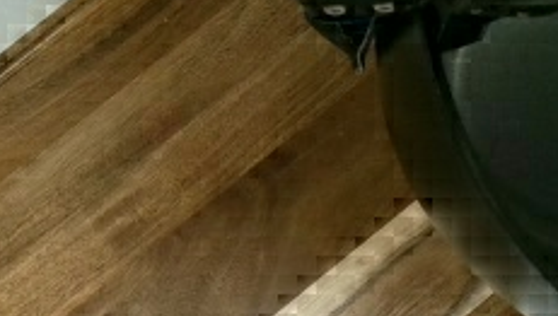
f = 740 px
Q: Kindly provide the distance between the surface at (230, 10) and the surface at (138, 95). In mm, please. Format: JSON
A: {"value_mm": 75}
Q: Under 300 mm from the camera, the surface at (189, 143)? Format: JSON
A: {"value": false}
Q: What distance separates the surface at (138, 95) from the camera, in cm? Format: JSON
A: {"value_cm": 43.9}
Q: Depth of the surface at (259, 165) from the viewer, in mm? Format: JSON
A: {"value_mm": 428}
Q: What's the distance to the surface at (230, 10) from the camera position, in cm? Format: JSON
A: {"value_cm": 45.0}
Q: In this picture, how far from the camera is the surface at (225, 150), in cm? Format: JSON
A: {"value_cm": 43.1}
